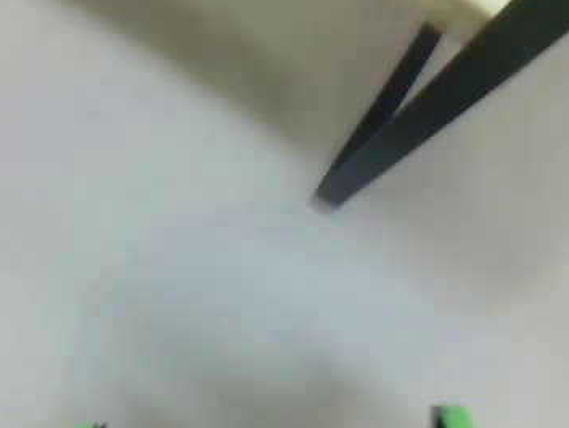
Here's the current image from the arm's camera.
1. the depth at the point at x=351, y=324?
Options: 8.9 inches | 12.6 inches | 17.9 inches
8.9 inches
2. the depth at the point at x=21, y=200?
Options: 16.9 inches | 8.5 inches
8.5 inches
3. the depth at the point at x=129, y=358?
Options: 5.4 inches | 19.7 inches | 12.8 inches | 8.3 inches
8.3 inches
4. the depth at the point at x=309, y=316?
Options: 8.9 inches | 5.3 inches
8.9 inches
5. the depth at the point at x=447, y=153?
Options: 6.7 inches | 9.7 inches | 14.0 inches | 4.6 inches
9.7 inches
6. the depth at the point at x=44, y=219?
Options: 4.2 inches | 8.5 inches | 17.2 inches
8.5 inches
